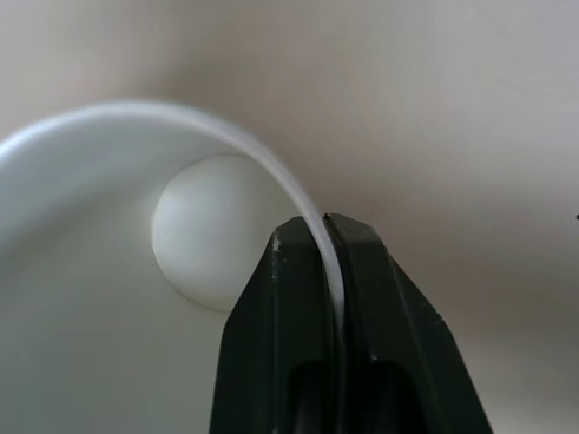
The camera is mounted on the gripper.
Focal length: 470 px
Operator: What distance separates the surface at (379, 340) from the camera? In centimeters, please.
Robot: 6.2
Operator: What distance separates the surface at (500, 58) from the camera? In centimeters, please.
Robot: 14.0
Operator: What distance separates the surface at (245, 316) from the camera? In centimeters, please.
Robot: 6.5
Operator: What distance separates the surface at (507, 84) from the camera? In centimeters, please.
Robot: 14.0
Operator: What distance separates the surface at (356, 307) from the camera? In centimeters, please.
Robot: 6.6
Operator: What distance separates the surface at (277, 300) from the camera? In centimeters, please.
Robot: 6.6
